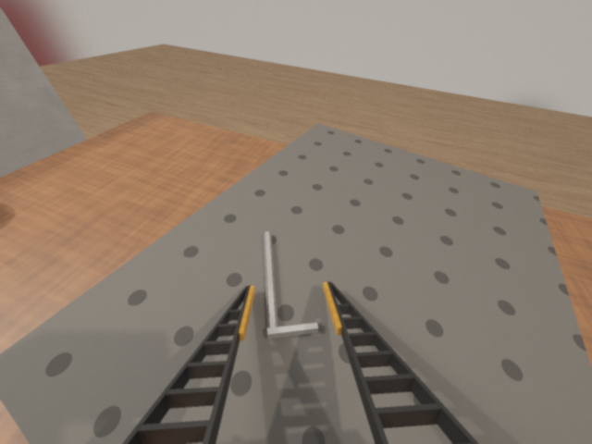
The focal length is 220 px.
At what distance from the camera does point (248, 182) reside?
0.225 metres

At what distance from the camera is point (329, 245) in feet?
0.578

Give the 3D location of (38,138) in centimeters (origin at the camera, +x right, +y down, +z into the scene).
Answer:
(-44.8, -14.6, 38.1)

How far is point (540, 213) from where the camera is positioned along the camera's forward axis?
22.3 cm

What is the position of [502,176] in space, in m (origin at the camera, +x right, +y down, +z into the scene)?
(1.778, -0.394, 1.886)

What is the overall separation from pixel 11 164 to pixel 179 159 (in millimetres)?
358

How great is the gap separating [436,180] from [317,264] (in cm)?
18.5

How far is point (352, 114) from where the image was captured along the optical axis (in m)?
2.620

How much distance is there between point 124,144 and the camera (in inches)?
10.19

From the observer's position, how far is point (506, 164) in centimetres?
203.6

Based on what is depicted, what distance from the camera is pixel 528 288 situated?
0.531ft

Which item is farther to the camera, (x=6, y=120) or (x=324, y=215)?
(x=6, y=120)

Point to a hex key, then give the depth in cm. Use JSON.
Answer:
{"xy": [272, 302], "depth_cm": 13.6}

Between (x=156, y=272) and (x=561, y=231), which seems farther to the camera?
(x=561, y=231)

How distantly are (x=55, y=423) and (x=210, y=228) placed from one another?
0.124 metres

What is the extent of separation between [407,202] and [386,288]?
0.106 m

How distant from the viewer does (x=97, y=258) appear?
6.10 inches
